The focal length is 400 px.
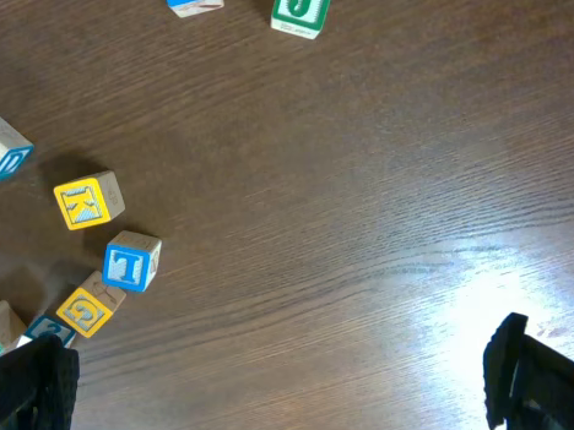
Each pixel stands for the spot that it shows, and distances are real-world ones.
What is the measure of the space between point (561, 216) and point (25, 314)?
42.0 cm

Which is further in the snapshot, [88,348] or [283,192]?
[88,348]

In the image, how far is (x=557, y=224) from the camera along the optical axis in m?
0.308

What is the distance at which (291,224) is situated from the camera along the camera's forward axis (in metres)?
0.297

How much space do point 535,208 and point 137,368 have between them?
33.5cm

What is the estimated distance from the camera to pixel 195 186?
285mm

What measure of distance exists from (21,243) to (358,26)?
0.951 feet

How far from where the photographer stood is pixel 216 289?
308 mm

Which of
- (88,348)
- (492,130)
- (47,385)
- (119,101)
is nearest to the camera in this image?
(47,385)

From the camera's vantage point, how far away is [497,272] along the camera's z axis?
0.316 m

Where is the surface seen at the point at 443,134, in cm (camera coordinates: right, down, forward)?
(10.9, -5.7, 28.6)

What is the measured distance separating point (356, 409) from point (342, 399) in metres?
0.016

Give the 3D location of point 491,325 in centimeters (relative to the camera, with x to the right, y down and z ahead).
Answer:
(16.3, 8.8, 32.8)

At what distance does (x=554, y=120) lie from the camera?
28.8 centimetres

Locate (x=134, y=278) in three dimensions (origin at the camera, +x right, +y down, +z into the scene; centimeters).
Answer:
(-10.6, 4.4, 26.8)

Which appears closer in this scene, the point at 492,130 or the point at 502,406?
the point at 502,406

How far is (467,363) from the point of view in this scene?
0.337m

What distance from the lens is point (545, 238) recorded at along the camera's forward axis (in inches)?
12.23

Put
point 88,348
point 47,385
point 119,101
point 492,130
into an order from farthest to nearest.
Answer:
point 88,348 > point 492,130 > point 119,101 > point 47,385

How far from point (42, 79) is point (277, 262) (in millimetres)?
211

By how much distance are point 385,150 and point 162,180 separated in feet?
0.528

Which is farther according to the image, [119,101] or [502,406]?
[119,101]

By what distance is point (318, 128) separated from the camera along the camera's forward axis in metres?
0.280
